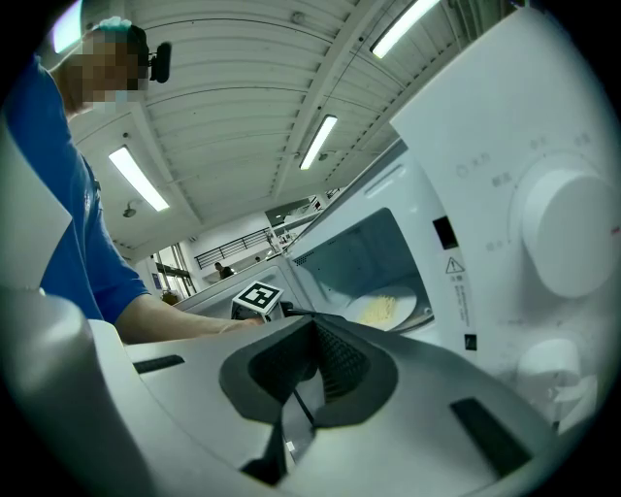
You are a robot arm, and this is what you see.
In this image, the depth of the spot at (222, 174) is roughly 209.5 cm.
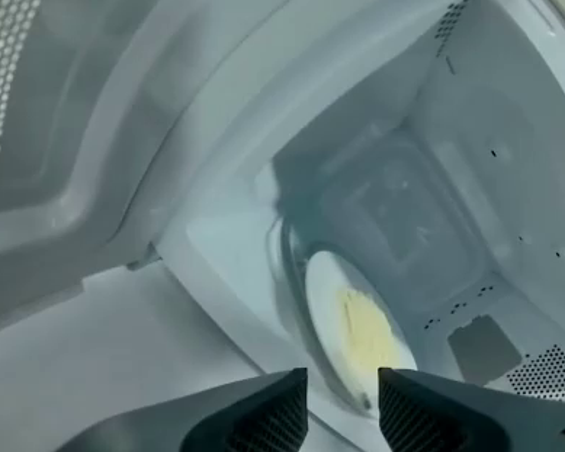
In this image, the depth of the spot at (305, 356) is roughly 10.1 cm.
